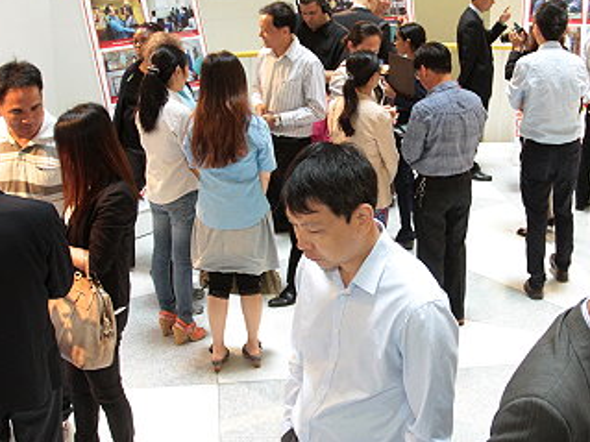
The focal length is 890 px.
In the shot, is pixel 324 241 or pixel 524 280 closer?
pixel 324 241

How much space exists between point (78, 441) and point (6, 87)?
4.59ft

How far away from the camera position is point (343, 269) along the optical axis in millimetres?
2052

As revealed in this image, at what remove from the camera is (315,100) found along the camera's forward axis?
508 cm

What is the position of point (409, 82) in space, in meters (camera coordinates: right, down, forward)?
(0.74, -0.89, 5.64)

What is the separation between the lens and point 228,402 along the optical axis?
4100 millimetres

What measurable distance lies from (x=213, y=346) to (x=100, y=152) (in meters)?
1.51

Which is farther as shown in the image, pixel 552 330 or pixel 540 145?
pixel 540 145

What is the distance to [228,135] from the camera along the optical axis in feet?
12.6

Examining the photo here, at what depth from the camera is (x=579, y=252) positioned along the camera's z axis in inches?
230

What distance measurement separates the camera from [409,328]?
1.95 metres

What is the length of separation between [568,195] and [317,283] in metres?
3.46

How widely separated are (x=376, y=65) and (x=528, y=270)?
1.82 meters

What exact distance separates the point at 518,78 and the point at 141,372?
2.72 metres

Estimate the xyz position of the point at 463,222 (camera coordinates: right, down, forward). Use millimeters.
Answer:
(877, 10, 4570)

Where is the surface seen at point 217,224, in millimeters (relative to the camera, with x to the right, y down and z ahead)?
(-347, 15, 4039)

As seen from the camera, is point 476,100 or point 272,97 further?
point 272,97

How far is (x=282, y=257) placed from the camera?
224 inches

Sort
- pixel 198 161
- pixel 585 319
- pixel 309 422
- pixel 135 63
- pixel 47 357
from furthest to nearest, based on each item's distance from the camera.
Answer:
pixel 135 63, pixel 198 161, pixel 47 357, pixel 309 422, pixel 585 319

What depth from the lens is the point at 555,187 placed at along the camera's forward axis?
5.21 m

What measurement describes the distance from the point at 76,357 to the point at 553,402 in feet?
6.48

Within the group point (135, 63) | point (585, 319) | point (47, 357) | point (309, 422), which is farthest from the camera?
point (135, 63)

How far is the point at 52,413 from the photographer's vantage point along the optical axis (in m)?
2.89
